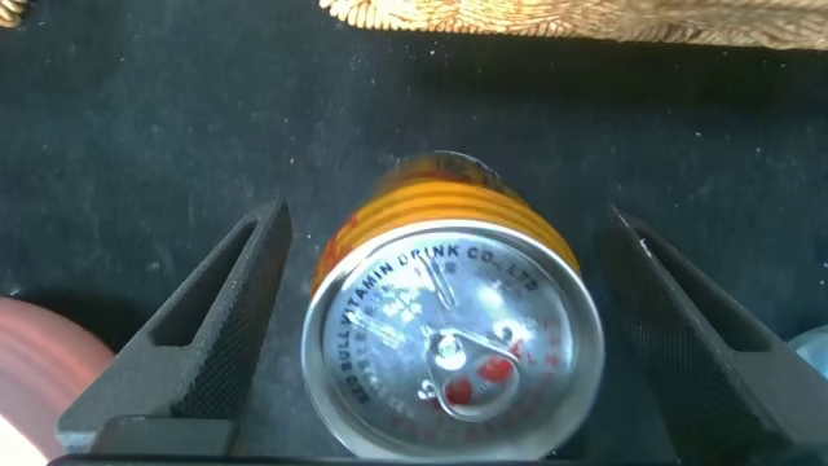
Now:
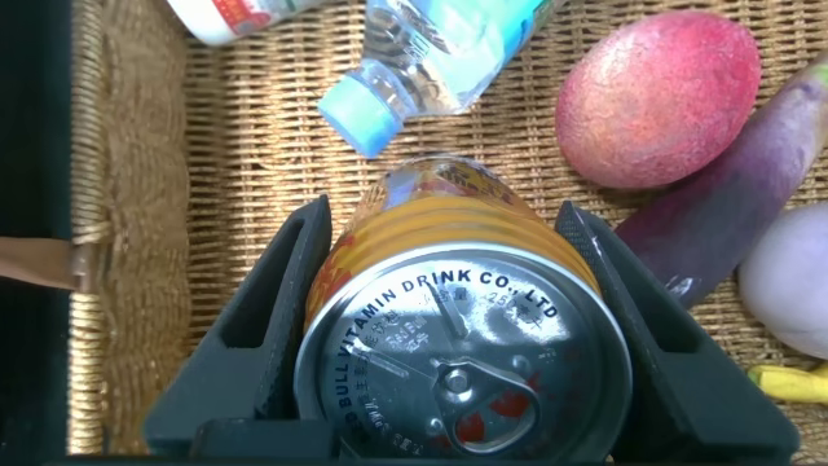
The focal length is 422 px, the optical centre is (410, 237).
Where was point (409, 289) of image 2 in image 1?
moved
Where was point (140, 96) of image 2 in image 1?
out of view
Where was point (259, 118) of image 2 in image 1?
out of view
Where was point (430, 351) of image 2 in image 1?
moved
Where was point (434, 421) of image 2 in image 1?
moved
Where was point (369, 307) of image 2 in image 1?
moved
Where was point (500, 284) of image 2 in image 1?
moved
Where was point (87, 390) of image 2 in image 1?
out of view
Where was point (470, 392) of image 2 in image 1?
moved
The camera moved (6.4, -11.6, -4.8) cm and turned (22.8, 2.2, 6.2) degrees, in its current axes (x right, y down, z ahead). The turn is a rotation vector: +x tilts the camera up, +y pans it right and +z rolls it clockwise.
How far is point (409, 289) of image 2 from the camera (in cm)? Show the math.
Same point in image 1: it moved, so can't triangulate
Depth: about 7.8 cm
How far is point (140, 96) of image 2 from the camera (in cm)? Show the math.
Same point in image 1: out of view, so can't triangulate
Depth: about 17.1 cm
